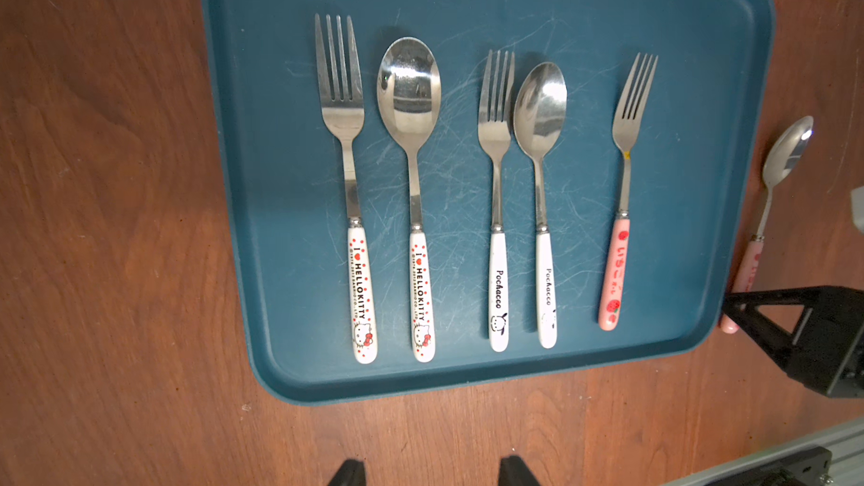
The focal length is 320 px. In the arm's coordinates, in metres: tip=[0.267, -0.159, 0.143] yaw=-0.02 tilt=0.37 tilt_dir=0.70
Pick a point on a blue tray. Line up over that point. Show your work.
Blue tray: pixel (708, 34)
Spot straight below the gripper: (384, 317)
Offset right in the picture ≈ 0.242 m
Offset up in the picture ≈ 0.183 m
Picture right, in the arm's axes = (cos(yaw), sin(yaw)) = (cos(-0.02), sin(-0.02)) = (1.000, -0.020)
Picture up, in the arm's axes = (-sin(yaw), cos(yaw)) = (0.020, 1.000)
Move = offset right * picture right + offset up * picture up = 0.242 * (1.000, -0.020) + 0.183 * (0.020, 1.000) = (0.246, 0.178) m
Goal = tip + move = (0.267, -0.159) + (0.246, 0.178) = (0.513, 0.019) m
Length of the move = sqrt(0.246^2 + 0.178^2) = 0.304 m
Lined up already (within 0.02 m)? 0.304 >= 0.02, so no
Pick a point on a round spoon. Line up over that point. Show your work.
Round spoon: pixel (784, 155)
Spot straight below the gripper: (384, 317)
Offset right in the picture ≈ 0.338 m
Offset up in the picture ≈ 0.107 m
Picture right, in the arm's axes = (cos(yaw), sin(yaw)) = (cos(-0.02), sin(-0.02)) = (1.000, -0.020)
Picture up, in the arm's axes = (-sin(yaw), cos(yaw)) = (0.020, 1.000)
Move = offset right * picture right + offset up * picture up = 0.338 * (1.000, -0.020) + 0.107 * (0.020, 1.000) = (0.340, 0.100) m
Goal = tip + move = (0.267, -0.159) + (0.340, 0.100) = (0.607, -0.059) m
Length of the move = sqrt(0.340^2 + 0.100^2) = 0.354 m
Lined up already (within 0.02 m)? 0.354 >= 0.02, so no
